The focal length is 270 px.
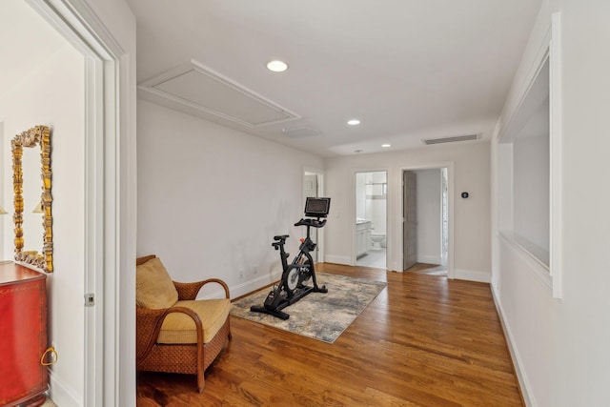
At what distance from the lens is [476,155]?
14.9 feet

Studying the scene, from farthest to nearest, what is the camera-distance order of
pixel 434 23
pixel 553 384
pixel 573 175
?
pixel 434 23 → pixel 553 384 → pixel 573 175

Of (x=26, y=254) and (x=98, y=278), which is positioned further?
(x=26, y=254)

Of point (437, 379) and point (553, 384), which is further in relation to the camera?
point (437, 379)

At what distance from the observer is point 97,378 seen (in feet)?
4.35

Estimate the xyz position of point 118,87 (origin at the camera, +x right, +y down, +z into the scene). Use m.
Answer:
(-0.94, -0.59, 1.34)

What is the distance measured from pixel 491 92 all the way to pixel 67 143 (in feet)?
11.3

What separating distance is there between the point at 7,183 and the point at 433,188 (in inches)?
260

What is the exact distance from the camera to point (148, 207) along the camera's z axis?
2.70m

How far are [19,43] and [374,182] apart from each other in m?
7.59

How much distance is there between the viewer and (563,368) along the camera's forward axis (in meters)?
1.12

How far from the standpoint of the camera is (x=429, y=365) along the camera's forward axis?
223 cm

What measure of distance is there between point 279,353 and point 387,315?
147 cm

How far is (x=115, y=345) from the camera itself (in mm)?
1348

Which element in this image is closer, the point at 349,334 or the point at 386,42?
the point at 386,42

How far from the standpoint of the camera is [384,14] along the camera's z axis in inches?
57.8

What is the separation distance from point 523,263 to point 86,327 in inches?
111

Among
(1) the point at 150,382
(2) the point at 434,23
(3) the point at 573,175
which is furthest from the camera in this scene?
(1) the point at 150,382

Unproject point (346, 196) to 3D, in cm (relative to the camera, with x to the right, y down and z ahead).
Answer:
(91, -15, 581)

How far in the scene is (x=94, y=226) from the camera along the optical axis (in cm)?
131

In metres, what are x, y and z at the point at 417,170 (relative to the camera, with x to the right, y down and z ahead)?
(2.40, -0.71, 5.63)

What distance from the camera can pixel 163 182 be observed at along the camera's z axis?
2.84m

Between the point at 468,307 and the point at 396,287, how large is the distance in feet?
3.45
